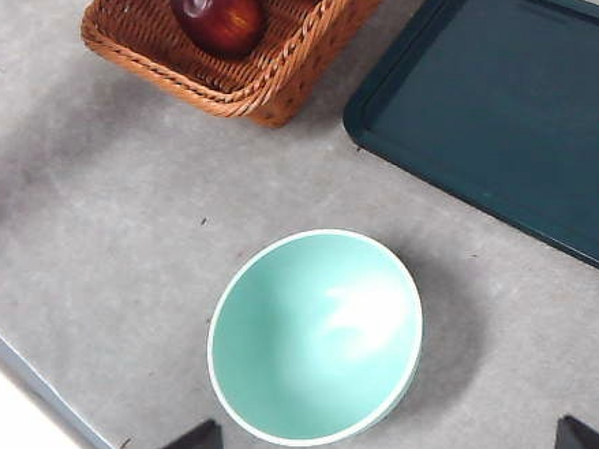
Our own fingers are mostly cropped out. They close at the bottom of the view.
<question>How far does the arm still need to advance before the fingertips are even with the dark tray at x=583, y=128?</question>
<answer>around 294 mm</answer>
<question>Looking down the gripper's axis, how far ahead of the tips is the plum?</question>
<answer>around 380 mm</answer>
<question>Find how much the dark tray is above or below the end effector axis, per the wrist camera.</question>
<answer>26 mm up</answer>
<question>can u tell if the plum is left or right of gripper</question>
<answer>left</answer>
